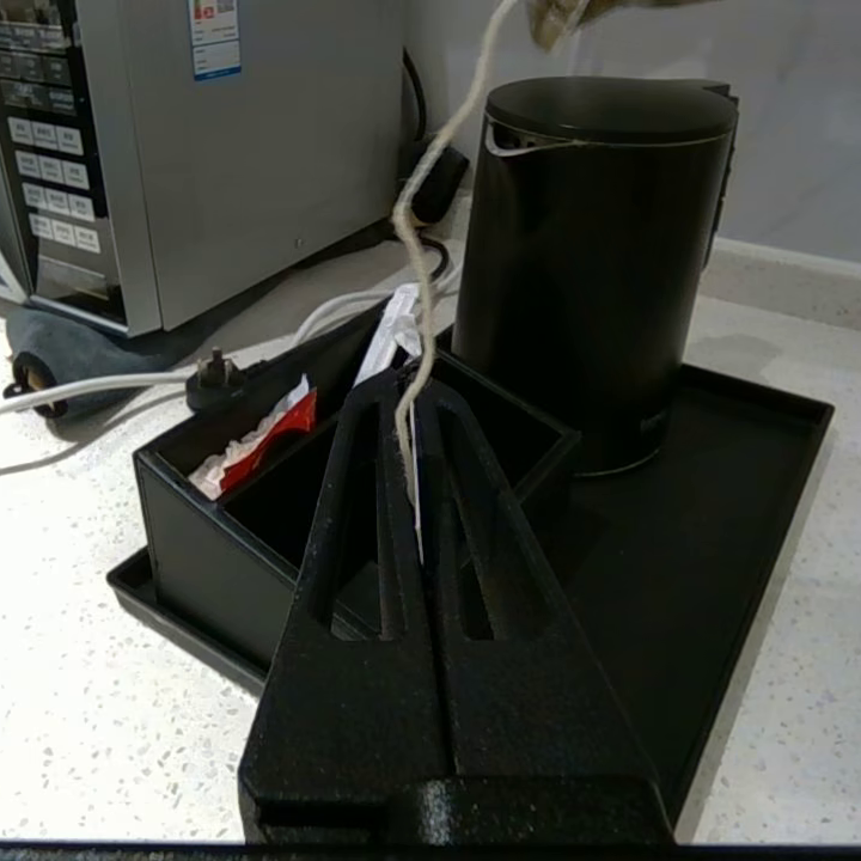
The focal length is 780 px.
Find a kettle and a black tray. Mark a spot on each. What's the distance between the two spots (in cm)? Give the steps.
Kettle: at (587, 264), depth ≈ 36.3 cm
Black tray: at (768, 477), depth ≈ 41.9 cm
Gap in the image plane ≈ 15.4 cm
Depth gap = 41.9 - 36.3 = 5.6 cm
Distance = sqrt(gap in the image plane^2 + depth gap^2) = sqrt(15.4^2 + 5.6^2) = 16.4 cm
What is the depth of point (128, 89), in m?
0.431
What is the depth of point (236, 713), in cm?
30.9
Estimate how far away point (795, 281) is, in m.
0.581
